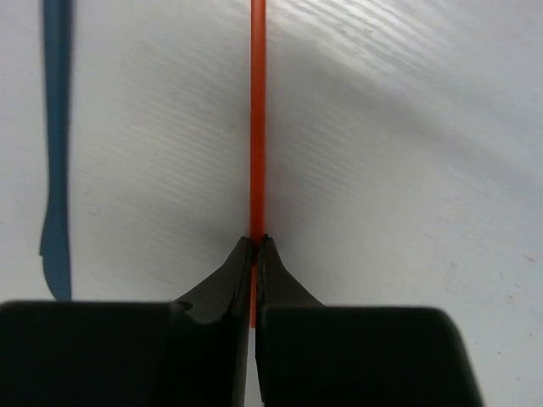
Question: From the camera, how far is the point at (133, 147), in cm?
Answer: Depth: 13.4 cm.

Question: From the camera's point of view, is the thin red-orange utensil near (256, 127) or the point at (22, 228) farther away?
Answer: The farther one is the point at (22, 228).

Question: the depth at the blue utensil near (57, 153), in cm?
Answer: 13.5 cm or so.

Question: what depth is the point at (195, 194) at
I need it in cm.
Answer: I'd say 14.1 cm.

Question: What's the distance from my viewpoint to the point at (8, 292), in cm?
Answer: Depth: 16.9 cm.

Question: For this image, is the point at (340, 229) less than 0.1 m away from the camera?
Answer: no

